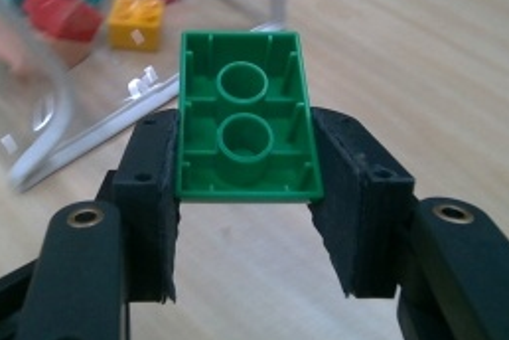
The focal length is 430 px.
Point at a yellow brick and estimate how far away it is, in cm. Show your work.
Pixel: (135, 18)
Opposite edges: (107, 17), (160, 24)
Size in the image = sqrt((160 - 107)^2 + (24 - 17)^2) = 53 px
Physical size ≈ 3.2 cm
Distance = focal length * physical size / size in the image = 430 * 3.2 / 53 = 26.0 cm
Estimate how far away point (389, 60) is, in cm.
29.3
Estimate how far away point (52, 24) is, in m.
0.240
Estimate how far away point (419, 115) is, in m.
0.260
